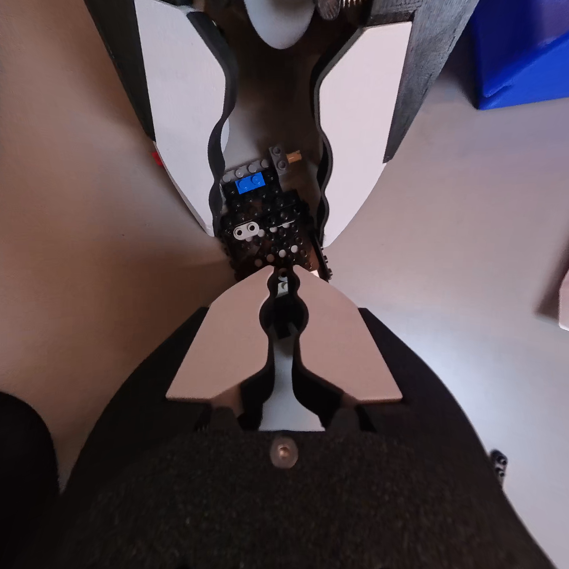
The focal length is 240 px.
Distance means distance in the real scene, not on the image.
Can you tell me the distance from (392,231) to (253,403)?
0.418 feet

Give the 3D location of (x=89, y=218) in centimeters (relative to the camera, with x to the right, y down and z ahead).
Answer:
(-12.0, -4.1, 14.7)

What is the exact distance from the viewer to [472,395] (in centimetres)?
15.5

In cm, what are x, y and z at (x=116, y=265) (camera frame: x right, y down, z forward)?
(-10.5, -1.2, 14.9)

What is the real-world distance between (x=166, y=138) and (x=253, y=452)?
0.364ft

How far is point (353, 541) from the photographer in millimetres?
39

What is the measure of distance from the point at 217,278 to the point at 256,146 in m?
0.084

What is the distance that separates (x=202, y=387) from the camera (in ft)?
0.217

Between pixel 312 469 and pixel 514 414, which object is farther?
pixel 514 414

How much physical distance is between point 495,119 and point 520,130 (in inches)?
0.66

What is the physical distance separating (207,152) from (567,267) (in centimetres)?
21.8

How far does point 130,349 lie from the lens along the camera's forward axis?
0.501 feet

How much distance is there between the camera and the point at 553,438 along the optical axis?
0.156m

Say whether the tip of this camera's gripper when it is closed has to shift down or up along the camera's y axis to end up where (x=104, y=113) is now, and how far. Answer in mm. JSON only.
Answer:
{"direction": "up", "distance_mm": 94}

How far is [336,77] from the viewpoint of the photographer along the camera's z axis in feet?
0.253

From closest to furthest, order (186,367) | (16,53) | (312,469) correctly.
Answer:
(312,469) < (186,367) < (16,53)

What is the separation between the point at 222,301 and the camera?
0.326ft

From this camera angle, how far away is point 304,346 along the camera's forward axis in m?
0.079

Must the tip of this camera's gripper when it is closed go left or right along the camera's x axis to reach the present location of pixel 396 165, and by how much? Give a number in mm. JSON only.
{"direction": "right", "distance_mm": 68}

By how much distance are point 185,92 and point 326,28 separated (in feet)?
0.378

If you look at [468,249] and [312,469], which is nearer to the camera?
[312,469]

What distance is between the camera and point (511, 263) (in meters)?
0.149

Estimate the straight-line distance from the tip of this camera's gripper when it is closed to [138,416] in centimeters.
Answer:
10.1

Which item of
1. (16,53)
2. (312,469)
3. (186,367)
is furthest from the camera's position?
(16,53)

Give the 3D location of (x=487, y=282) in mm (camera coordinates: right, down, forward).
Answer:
(127, -1, 150)

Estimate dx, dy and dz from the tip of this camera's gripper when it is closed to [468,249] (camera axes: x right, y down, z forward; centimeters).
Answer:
(11.4, -1.4, 0.4)
